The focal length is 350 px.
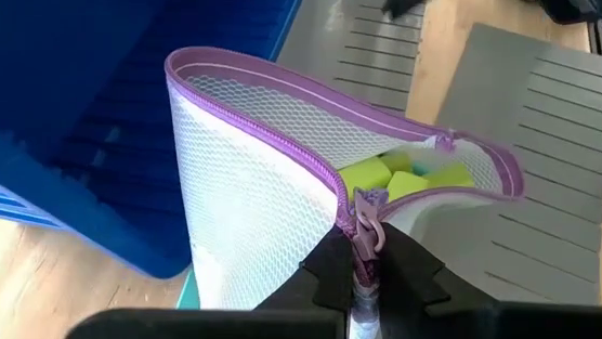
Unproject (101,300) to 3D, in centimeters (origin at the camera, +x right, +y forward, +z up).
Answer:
(-17.6, 31.5, -11.6)

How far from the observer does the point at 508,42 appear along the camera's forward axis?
48.0cm

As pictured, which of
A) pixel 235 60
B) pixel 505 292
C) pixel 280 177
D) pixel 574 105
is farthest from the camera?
pixel 574 105

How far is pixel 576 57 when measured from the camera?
0.460 meters

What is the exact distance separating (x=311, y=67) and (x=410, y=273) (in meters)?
0.424

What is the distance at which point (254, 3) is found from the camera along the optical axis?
51.6cm

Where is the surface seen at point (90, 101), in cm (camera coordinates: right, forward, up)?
(-25.4, 43.9, 8.2)

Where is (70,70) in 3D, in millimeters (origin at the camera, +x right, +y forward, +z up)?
(-257, 408, 110)

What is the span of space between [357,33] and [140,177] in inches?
13.61

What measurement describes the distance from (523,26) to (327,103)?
45.8 centimetres

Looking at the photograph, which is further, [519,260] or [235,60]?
[519,260]

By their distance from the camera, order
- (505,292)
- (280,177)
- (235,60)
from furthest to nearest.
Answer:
(505,292)
(235,60)
(280,177)

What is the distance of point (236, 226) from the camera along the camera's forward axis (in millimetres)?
150

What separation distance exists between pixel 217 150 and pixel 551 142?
0.404 meters

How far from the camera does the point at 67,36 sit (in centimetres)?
39.7

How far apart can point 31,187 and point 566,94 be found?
1.792 feet

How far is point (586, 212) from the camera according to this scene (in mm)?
338

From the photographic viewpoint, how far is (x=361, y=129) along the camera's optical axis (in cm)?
21.7

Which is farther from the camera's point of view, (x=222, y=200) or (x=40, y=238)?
(x=40, y=238)

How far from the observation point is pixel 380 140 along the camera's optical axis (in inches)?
8.65

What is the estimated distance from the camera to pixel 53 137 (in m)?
0.399

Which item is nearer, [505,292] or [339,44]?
[505,292]

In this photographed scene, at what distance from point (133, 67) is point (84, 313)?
0.301m
